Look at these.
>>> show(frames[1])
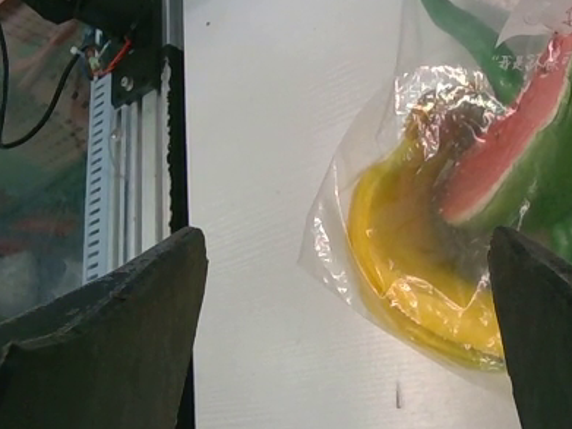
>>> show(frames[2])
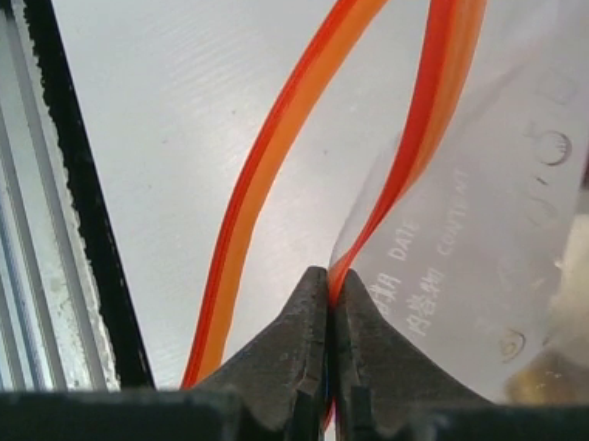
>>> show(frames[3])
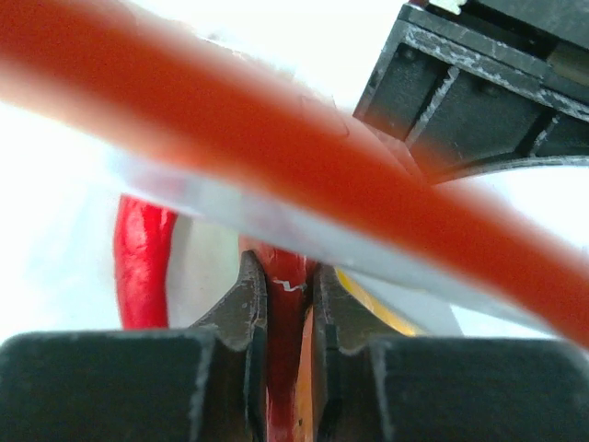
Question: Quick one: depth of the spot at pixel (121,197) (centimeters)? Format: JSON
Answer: {"answer_cm": 14.8}

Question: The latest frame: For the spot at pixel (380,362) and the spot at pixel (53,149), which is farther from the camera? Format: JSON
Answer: {"answer": "spot at pixel (53,149)"}

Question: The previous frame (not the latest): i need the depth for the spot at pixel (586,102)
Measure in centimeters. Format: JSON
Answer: {"answer_cm": 24.9}

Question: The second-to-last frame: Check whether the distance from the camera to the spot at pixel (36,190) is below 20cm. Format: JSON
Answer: {"answer": false}

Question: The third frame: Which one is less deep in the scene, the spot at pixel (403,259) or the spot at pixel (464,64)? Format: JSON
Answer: {"answer": "spot at pixel (464,64)"}

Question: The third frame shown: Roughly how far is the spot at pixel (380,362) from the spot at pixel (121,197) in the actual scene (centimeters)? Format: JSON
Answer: {"answer_cm": 13.9}

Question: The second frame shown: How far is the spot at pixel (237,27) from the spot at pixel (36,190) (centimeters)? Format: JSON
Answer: {"answer_cm": 17.0}

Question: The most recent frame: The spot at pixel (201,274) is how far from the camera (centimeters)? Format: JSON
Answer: {"answer_cm": 17.0}

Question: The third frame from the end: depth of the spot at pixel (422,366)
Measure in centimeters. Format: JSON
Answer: {"answer_cm": 32.9}

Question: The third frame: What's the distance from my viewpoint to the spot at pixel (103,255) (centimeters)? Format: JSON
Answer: {"answer_cm": 14.9}

